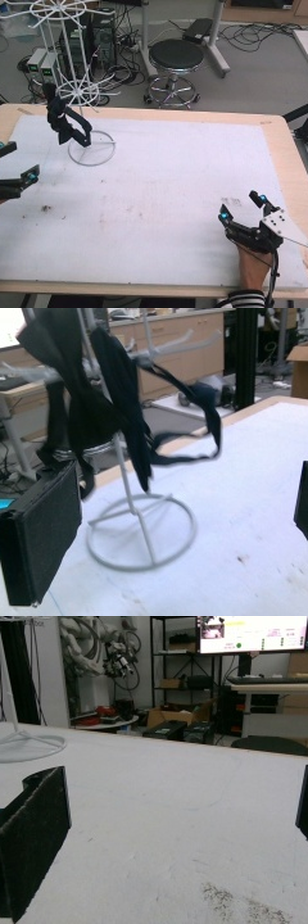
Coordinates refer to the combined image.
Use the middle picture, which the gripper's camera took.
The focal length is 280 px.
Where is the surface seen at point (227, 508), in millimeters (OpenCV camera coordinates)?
(98, 62, 367)

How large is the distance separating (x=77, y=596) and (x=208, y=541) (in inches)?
5.96

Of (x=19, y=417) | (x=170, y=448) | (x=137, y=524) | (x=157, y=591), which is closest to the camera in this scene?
(x=157, y=591)

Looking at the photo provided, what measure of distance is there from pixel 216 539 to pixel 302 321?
4.346m

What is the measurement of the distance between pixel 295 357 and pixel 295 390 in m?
0.289

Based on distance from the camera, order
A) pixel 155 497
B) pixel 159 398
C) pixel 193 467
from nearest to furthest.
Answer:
pixel 155 497 → pixel 193 467 → pixel 159 398

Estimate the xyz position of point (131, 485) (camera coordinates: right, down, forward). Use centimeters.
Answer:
(-3.5, 3.7, 44.1)

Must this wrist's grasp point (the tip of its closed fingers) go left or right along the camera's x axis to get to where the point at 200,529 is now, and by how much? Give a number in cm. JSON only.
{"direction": "right", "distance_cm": 4.4}

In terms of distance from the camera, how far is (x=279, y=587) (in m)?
0.257

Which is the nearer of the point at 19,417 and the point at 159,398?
the point at 19,417

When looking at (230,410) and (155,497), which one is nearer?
(155,497)

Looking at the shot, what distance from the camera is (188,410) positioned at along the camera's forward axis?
2671 millimetres

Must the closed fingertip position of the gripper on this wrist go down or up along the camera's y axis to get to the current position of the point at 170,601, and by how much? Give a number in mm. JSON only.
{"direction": "down", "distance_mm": 124}

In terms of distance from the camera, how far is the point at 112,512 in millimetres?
386

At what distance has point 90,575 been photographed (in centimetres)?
29.6

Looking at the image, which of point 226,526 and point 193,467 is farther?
point 193,467

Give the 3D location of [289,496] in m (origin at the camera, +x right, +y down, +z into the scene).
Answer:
(0.185, 0.046, 0.375)

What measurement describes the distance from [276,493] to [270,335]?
12.645 feet

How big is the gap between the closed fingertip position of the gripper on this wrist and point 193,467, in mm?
363

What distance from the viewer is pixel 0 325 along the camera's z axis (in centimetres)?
144.3

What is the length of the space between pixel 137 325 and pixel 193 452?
2.737 meters

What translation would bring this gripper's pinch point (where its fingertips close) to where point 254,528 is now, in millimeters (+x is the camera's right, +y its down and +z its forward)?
(108, 73, 217)

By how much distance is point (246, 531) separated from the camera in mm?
325

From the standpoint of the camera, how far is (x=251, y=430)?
57.8 centimetres

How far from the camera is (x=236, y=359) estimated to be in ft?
4.948

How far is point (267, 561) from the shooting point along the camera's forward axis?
28.4 cm

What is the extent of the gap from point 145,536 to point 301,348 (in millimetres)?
2436
